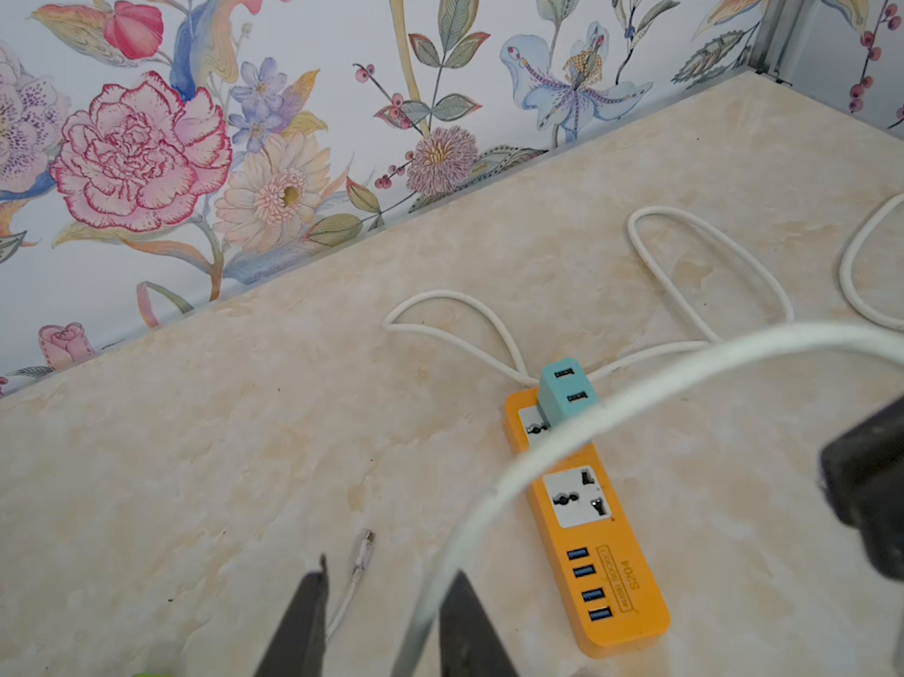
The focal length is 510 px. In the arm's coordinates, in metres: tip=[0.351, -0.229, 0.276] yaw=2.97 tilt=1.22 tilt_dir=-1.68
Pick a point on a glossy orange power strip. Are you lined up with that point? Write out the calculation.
Glossy orange power strip: pixel (613, 600)
Going straight down, the gripper lands at: (408, 638)
Error right in the picture: about 0.091 m
Error up in the picture: about 0.056 m
Picture right, in the arm's axes = (cos(yaw), sin(yaw)) = (cos(2.97), sin(2.97)) = (-0.985, 0.171)
Picture up, in the arm's axes = (-sin(yaw), cos(yaw)) = (-0.171, -0.985)
Move = error right * picture right + error up * picture up = 0.091 * (-0.985, 0.171) + 0.056 * (-0.171, -0.985) = (-0.099, -0.040) m
New position = tip + move = (0.351, -0.229) + (-0.099, -0.040) = (0.252, -0.269) m
Length of the move = sqrt((-0.099)^2 + (-0.040)^2) = 0.107 m
Lined up (within 0.02 m)? 0.107 >= 0.02, so no
